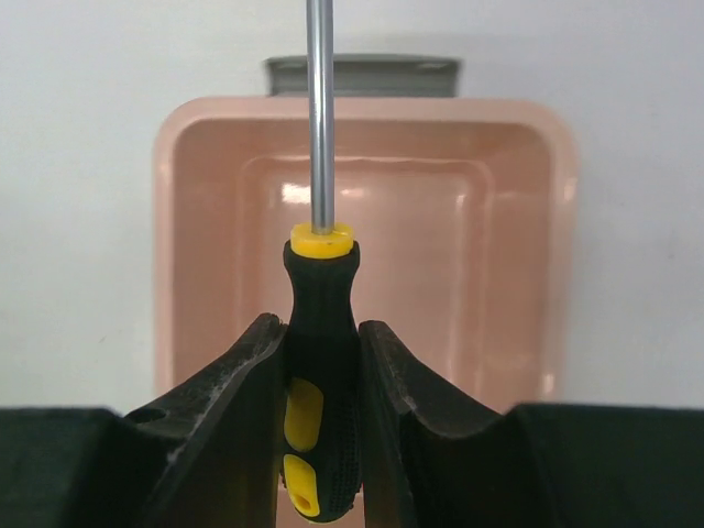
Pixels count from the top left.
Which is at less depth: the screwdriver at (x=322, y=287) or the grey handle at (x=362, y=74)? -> The screwdriver.
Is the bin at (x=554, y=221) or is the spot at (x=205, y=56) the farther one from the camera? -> The spot at (x=205, y=56).
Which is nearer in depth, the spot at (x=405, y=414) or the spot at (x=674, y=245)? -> The spot at (x=405, y=414).
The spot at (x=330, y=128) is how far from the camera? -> 123mm.
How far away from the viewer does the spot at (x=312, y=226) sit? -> 122mm.
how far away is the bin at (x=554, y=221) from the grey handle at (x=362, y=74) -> 205mm.
